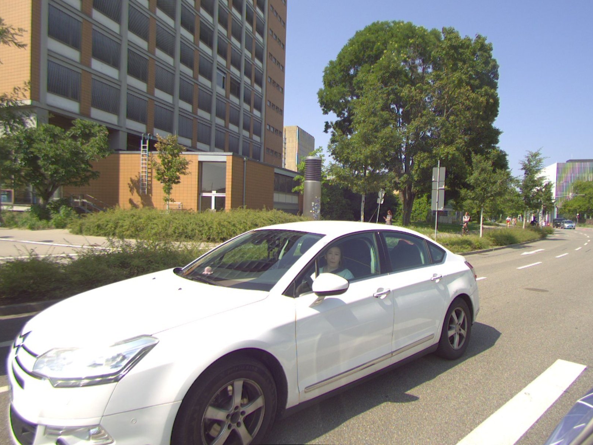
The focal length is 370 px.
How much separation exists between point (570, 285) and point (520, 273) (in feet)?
6.47

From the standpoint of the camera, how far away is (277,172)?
30983 millimetres

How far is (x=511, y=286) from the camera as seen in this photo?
842 centimetres

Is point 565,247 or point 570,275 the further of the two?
point 565,247

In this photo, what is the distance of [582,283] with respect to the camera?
897 centimetres

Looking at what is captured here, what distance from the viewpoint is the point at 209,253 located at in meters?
3.67

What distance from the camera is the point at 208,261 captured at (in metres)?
3.77

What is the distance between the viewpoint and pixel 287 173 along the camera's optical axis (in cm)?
3254

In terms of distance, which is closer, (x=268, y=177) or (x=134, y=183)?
(x=134, y=183)

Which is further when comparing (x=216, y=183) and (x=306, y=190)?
(x=216, y=183)

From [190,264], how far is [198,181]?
22.3m

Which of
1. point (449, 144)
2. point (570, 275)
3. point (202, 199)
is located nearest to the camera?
point (570, 275)

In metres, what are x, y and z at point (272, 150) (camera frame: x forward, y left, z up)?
(60.13, 3.93, 11.43)

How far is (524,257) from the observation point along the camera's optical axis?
49.2 ft

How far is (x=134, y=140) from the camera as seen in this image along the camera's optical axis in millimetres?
33578

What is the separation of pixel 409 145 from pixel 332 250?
2909 centimetres

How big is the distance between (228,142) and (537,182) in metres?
33.6

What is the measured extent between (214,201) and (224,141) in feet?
74.9

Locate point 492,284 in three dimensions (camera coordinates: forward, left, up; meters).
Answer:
(8.60, -4.53, -1.39)

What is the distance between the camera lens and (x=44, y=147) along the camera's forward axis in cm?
2085

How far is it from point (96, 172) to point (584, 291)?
24.3m

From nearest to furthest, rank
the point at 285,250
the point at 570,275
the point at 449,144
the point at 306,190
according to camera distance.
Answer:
the point at 285,250 < the point at 570,275 < the point at 306,190 < the point at 449,144

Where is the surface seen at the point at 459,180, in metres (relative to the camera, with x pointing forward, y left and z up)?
(33.65, -14.79, 3.65)
